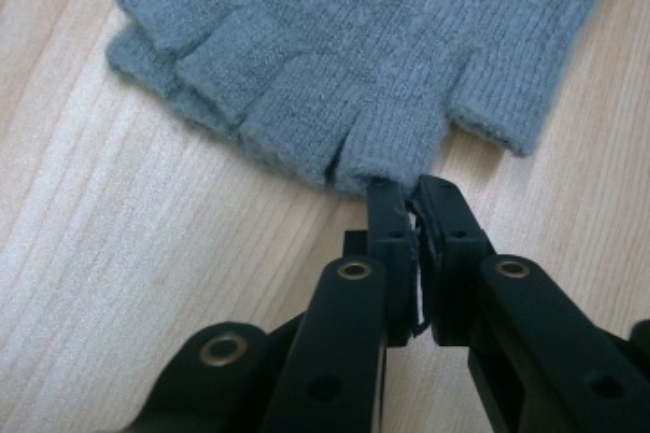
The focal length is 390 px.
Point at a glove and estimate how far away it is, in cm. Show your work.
Pixel: (333, 83)
Edge pixels: (163, 96), (553, 96)
Span in pixels = 553 - 163 = 390 px
True span ~ 10.8 cm
Distance = focal length * true span / span in pixels = 390 * 10.8 / 390 = 10.8 cm
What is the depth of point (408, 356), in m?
0.111
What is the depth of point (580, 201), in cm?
12.9
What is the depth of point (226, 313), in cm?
10.4
